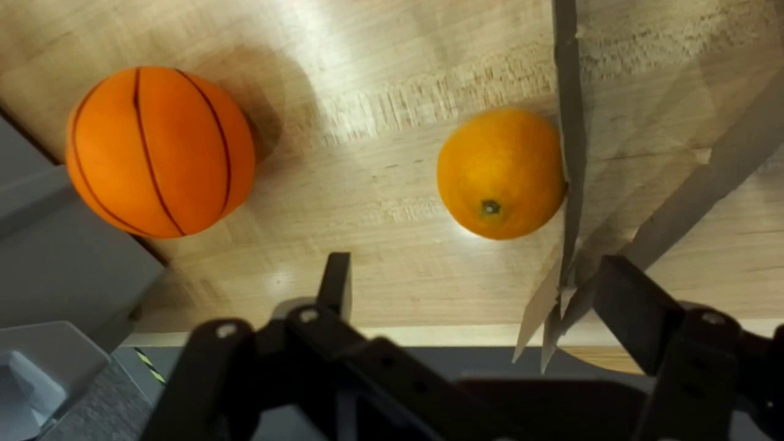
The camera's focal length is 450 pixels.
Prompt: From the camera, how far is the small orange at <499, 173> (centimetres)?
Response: 16.9cm

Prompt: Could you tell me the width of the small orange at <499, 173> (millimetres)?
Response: 49mm

